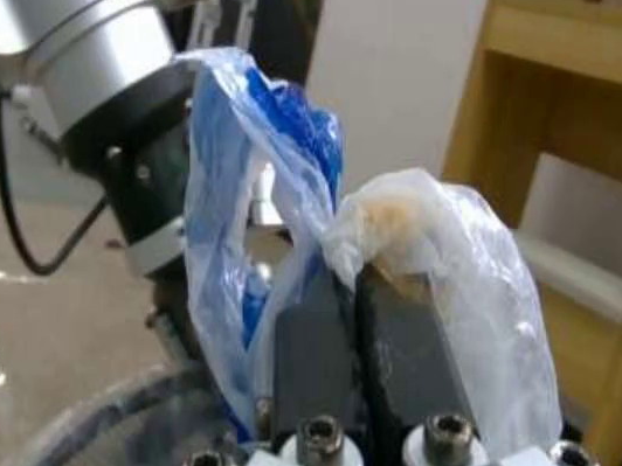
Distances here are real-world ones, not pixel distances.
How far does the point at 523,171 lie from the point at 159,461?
136.4cm

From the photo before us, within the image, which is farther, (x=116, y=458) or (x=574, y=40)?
(x=574, y=40)

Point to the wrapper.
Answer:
(257, 165)

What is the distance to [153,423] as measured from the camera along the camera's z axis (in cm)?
26.5

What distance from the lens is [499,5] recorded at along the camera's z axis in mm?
1245

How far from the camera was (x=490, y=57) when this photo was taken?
4.168 ft

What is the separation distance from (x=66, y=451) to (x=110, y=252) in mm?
1452

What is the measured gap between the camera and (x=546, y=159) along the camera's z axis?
1.576 m

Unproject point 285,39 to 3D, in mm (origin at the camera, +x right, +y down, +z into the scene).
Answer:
(-121, -696, 2807)

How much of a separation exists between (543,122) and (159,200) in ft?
4.607

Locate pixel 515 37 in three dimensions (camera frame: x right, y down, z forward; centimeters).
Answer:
(42.5, -30.3, 122.6)

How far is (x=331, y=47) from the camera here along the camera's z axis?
7.367ft

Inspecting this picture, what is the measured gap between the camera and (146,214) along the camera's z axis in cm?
26.0

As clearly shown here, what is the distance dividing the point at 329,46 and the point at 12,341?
1518 mm

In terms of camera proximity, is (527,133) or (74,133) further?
(527,133)

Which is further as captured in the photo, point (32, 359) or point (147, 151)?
point (32, 359)

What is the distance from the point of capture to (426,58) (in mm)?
1913

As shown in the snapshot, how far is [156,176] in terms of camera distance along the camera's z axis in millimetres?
257
